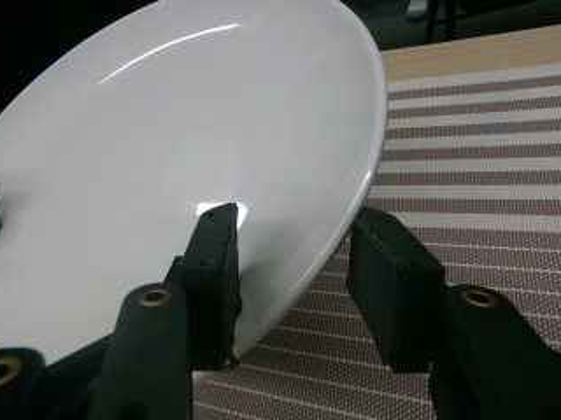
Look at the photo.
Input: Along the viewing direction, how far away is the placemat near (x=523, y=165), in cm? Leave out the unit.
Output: 24.7
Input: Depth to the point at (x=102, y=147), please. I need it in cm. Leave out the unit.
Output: 16.9
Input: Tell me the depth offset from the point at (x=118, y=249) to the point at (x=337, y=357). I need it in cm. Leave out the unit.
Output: 7.6
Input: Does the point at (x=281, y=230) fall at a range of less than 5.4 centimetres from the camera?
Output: no
